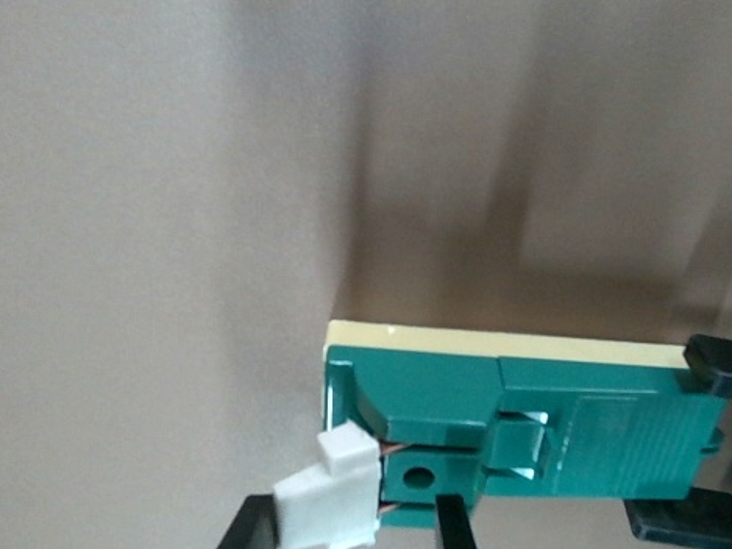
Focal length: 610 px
Depth estimate for the surface at (411, 231), please. In centimeters, please.
18.0 cm
How far from the camera would you say the surface at (13, 17) is, in centimeters?
16.3 cm
distance camera the surface at (200, 501)
In centimeters, please.
22.7 cm
Would you say the surface at (506, 269) lies more than 40 cm from where the camera is? Reply YES or NO.
NO
Please report the distance between the lens and the surface at (78, 523). In centimeters, please.
23.4 cm
Is it more than 6 cm from the camera to the surface at (406, 38)? Reply YES or NO.
YES
Quick sanity check: the surface at (640, 92) more than 7.7 cm out from the camera? Reply YES or NO.
YES
